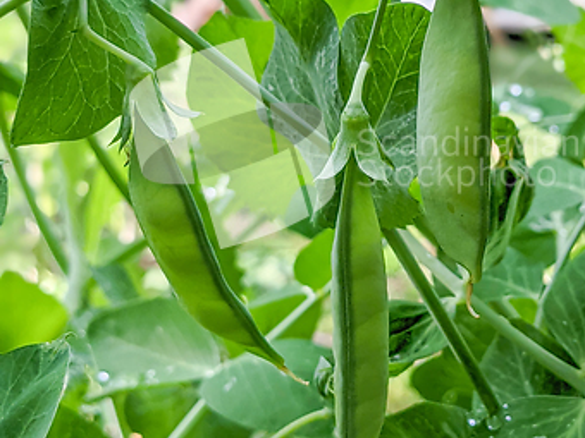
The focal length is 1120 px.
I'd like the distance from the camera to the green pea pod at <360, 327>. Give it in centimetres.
21.1
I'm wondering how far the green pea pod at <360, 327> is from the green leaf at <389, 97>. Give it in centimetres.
5.6
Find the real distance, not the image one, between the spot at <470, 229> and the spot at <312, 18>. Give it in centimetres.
6.3
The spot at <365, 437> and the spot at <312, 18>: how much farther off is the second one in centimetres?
3.3
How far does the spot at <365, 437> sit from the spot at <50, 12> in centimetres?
10.3
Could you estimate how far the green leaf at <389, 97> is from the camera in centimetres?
24.5
